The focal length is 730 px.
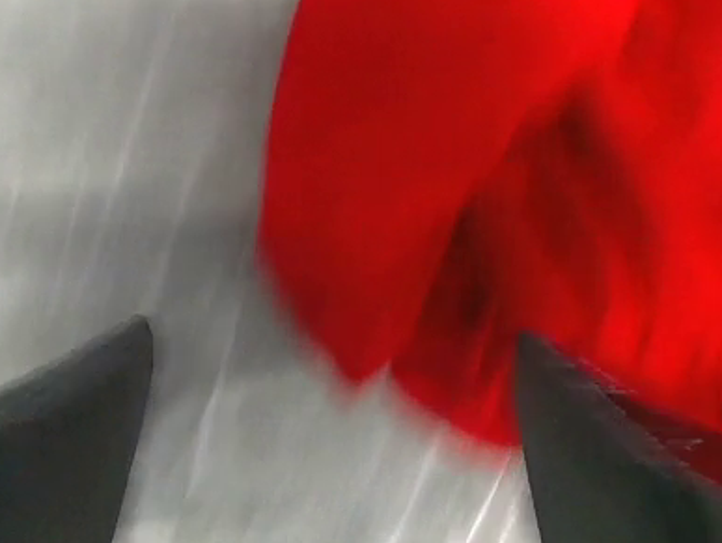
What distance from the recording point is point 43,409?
97 mm

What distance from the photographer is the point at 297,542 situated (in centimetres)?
20.8

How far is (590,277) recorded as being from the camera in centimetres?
16.5

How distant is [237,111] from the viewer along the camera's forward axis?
0.161 metres

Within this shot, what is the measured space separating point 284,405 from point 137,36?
0.097 metres

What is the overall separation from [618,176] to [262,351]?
0.094m

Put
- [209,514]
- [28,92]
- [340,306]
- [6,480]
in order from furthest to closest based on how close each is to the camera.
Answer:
1. [209,514]
2. [340,306]
3. [28,92]
4. [6,480]

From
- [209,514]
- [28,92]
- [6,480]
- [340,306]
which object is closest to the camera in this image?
[6,480]

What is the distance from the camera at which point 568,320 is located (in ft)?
0.555

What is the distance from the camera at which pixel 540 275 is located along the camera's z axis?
6.49 inches

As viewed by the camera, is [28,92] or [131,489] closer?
[28,92]

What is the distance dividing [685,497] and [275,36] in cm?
12.6

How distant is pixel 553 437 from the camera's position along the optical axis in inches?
4.56

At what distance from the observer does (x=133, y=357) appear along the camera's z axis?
0.132 metres

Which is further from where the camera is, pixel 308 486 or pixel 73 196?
pixel 308 486

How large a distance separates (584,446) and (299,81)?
9.3 centimetres

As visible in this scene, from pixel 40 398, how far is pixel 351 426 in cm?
11.3

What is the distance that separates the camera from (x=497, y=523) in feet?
0.790

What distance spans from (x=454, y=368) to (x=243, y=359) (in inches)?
2.06

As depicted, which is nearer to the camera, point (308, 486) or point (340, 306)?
point (340, 306)

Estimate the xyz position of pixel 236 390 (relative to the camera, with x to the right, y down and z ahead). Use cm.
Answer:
(-3.1, 3.0, 18.4)

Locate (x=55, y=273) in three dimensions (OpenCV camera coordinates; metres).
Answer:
(-0.065, 0.000, 0.156)

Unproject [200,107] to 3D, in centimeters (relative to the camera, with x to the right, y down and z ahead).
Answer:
(-3.5, -3.6, 15.8)
